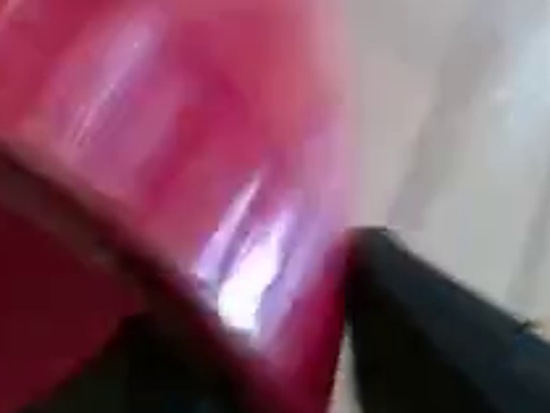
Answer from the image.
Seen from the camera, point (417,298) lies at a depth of 3 in.
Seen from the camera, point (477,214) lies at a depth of 9 in.
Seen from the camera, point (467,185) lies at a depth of 9 in.
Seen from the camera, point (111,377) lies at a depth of 3 in.
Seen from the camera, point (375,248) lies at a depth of 4 in.
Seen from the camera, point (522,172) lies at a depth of 10 in.
